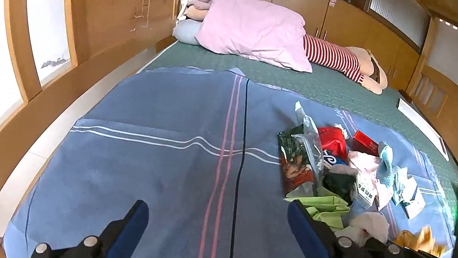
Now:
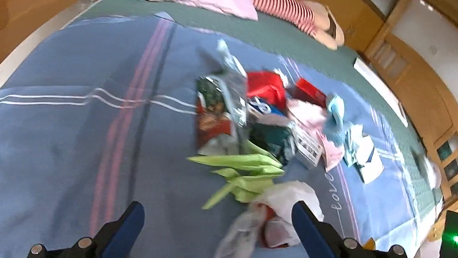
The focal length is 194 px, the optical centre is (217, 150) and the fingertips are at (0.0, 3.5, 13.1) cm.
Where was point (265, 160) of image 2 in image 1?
[337, 200]
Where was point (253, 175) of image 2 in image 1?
[328, 212]
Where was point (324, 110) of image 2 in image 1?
[377, 158]
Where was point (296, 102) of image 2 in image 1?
[356, 153]
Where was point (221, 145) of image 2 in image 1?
[302, 190]
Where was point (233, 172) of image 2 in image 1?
[315, 210]
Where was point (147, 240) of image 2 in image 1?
out of view
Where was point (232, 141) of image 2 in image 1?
[311, 187]
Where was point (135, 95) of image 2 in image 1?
[229, 145]
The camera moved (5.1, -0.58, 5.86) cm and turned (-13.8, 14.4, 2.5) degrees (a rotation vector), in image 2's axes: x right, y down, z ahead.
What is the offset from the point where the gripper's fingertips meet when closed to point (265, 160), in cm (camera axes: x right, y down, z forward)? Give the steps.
Same point in image 1: (337, 200)
Lens distortion: too large to triangulate
Depth ≈ 19.0 cm
Right of the camera ≈ 4.9 cm
Down from the camera ≈ 1.0 cm
From the fingertips = (right, down, depth) - fingertips = (4.9, 1.0, 19.0) - (0.0, 3.5, 13.1) = (4.9, -2.5, 5.9) cm
Would closing now pinch that exact spot? no
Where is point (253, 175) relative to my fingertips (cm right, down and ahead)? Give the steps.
Same point in image 1: (328, 212)
Lens distortion: too large to triangulate
Depth ≈ 18.8 cm
Right of the camera = (x - centre x) × depth / focal length = (253 - 217) × 18.8 / 194 = 3.5 cm
Down from the camera = (y - centre y) × depth / focal length = (175 - 150) × 18.8 / 194 = 2.4 cm
From the fingertips = (right, down, depth) - fingertips = (3.5, 2.4, 18.8) - (0.0, 3.5, 13.1) = (3.5, -1.1, 5.7) cm
Would closing now pinch that exact spot? no
